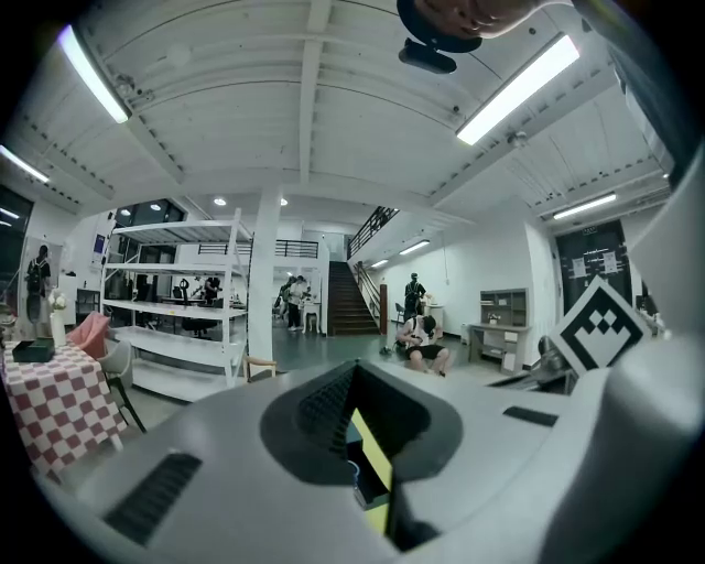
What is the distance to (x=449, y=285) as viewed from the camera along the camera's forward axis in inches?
134.12

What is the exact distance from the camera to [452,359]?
2338 mm

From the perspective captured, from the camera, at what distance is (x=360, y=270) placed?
4.694 m

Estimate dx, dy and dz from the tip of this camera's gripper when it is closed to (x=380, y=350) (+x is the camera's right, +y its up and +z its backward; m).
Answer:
(0.432, -1.101, -2.452)

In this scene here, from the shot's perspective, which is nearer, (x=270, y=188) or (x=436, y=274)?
(x=270, y=188)

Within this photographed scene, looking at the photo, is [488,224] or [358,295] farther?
[358,295]

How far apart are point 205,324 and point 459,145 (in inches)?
168.45

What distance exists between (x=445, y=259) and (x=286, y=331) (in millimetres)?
4162

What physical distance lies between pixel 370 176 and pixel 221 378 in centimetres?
316.6

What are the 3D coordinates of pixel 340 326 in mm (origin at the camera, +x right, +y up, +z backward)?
(-301, -1106, -3851)

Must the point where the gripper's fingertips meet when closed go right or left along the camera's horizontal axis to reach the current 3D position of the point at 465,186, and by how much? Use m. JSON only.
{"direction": "right", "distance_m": 1.473}

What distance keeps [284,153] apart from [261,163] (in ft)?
1.205

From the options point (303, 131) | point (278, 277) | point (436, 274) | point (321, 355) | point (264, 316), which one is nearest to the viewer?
point (303, 131)

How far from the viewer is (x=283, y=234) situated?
6.125m

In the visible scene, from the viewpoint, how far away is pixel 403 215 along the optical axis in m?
3.098

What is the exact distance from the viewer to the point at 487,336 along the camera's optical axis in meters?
2.394

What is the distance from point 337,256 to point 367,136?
4.264 m

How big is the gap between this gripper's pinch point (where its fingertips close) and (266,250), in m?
1.977

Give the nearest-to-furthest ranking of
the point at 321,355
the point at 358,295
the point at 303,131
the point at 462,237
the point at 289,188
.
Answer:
1. the point at 303,131
2. the point at 289,188
3. the point at 321,355
4. the point at 462,237
5. the point at 358,295

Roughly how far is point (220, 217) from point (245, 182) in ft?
17.215

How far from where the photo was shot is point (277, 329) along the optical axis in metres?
3.814

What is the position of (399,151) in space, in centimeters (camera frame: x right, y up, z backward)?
(52.1, 147.2, -157.6)

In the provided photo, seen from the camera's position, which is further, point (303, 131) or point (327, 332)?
point (327, 332)

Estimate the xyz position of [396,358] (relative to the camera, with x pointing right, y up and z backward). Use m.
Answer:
(0.619, -1.145, -2.248)

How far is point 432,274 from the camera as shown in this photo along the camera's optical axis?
3.926 meters

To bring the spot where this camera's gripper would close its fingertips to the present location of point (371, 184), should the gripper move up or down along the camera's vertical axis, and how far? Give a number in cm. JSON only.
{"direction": "up", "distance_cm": 142.6}

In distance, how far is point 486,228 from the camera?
8.273 feet
